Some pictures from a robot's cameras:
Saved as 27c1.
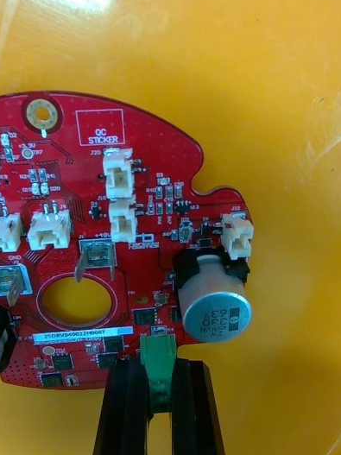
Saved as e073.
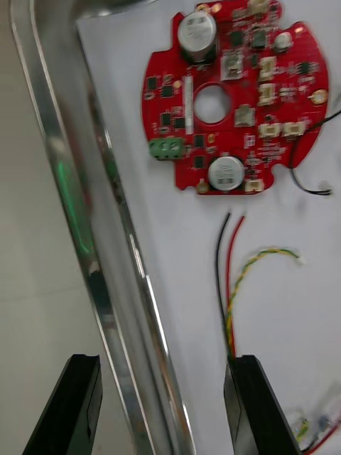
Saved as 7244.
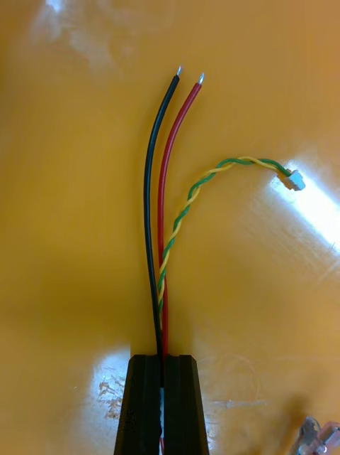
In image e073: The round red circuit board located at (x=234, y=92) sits 13.7 cm from the camera.
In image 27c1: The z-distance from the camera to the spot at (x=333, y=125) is 8.6 cm.
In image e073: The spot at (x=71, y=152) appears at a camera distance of 12.8 cm.
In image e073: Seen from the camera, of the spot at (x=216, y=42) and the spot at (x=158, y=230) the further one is the spot at (x=158, y=230).
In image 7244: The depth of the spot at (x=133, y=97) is 7.9 cm.
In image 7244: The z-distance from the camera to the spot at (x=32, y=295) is 9.2 cm.
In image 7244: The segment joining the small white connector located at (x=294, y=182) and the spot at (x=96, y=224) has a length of 6.4 cm.
